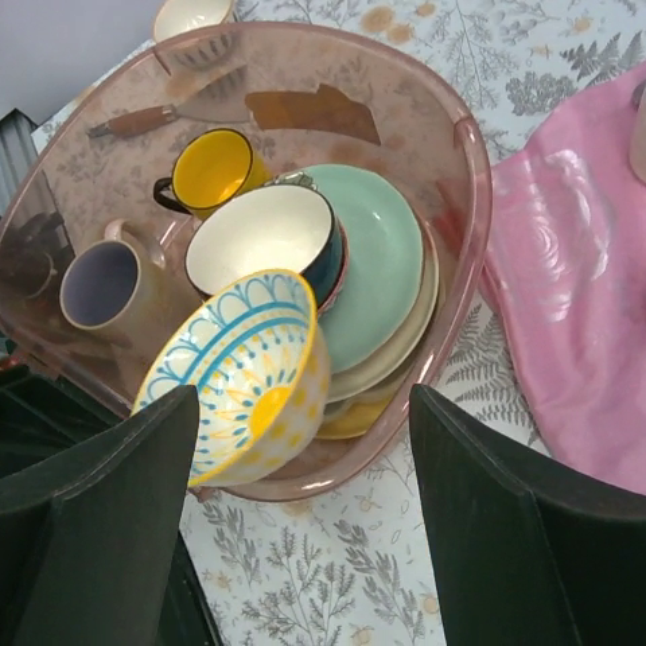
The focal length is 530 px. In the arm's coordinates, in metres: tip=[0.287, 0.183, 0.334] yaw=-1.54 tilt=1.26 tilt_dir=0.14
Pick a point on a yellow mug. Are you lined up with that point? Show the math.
Yellow mug: at (218, 167)
Going straight down, the gripper lands at: (436, 484)
Offset right in the image ≈ -0.176 m
Offset up in the image ≈ 0.301 m
Image right, in the arm's axes = (cos(yaw), sin(yaw)) = (cos(-1.54), sin(-1.54)) = (0.031, -1.000)
Image up, in the arm's axes = (-sin(yaw), cos(yaw)) = (1.000, 0.031)
Move = offset right * image right + offset up * image up = -0.176 * (0.031, -1.000) + 0.301 * (1.000, 0.031) = (0.296, 0.185) m
Goal = tip + move = (0.287, 0.183) + (0.296, 0.185) = (0.583, 0.368) m
Distance to move = sqrt(0.296^2 + 0.185^2) = 0.349 m
Lined up (within 0.02 m)? 0.349 >= 0.02, so no
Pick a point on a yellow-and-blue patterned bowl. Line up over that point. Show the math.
Yellow-and-blue patterned bowl: at (250, 350)
Going straight down, the gripper lands at: (436, 484)
Offset right in the image ≈ -0.070 m
Offset up in the image ≈ 0.057 m
Image right, in the arm's axes = (cos(yaw), sin(yaw)) = (cos(-1.54), sin(-1.54)) = (0.031, -1.000)
Image up, in the arm's axes = (-sin(yaw), cos(yaw)) = (1.000, 0.031)
Move = offset right * image right + offset up * image up = -0.070 * (0.031, -1.000) + 0.057 * (1.000, 0.031) = (0.055, 0.072) m
Goal = tip + move = (0.287, 0.183) + (0.055, 0.072) = (0.342, 0.255) m
Distance to move = sqrt(0.055^2 + 0.072^2) = 0.091 m
Lined up already (within 0.02 m)? 0.091 >= 0.02, so no
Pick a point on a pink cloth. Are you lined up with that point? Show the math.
Pink cloth: at (580, 232)
Going straight down, the gripper lands at: (436, 484)
Offset right in the image ≈ 0.137 m
Offset up in the image ≈ 0.194 m
Image right, in the arm's axes = (cos(yaw), sin(yaw)) = (cos(-1.54), sin(-1.54)) = (0.031, -1.000)
Image up, in the arm's axes = (-sin(yaw), cos(yaw)) = (1.000, 0.031)
Move = offset right * image right + offset up * image up = 0.137 * (0.031, -1.000) + 0.194 * (1.000, 0.031) = (0.198, -0.131) m
Goal = tip + move = (0.287, 0.183) + (0.198, -0.131) = (0.485, 0.052) m
Distance to move = sqrt(0.198^2 + (-0.131)^2) = 0.237 m
Lined up (within 0.02 m)? 0.237 >= 0.02, so no
